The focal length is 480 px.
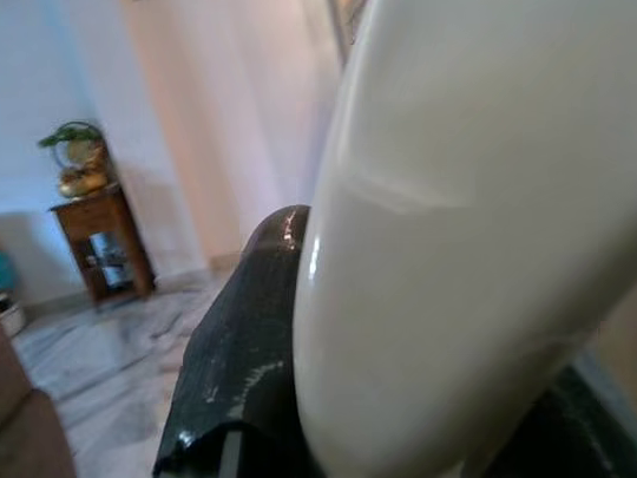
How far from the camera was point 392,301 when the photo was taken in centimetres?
6.1

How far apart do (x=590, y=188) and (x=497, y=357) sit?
2.3 centimetres

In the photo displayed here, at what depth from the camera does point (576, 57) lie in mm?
49

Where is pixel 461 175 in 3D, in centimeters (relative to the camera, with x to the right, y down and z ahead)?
(1.7, -0.7, 5.6)

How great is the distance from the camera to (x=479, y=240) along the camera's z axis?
58 mm

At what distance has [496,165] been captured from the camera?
54 mm

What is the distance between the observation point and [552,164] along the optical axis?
53 millimetres

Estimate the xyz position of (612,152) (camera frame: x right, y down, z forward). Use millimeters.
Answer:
(31, -9, 51)

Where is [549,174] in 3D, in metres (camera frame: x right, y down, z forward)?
(0.025, -0.007, 0.053)

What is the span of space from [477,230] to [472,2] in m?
0.025

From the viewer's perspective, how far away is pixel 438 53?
0.054 metres

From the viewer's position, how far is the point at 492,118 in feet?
0.173

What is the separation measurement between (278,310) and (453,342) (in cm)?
2.4

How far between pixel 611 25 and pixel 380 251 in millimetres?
33

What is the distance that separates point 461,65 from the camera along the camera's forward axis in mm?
53

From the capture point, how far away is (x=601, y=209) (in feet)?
0.175
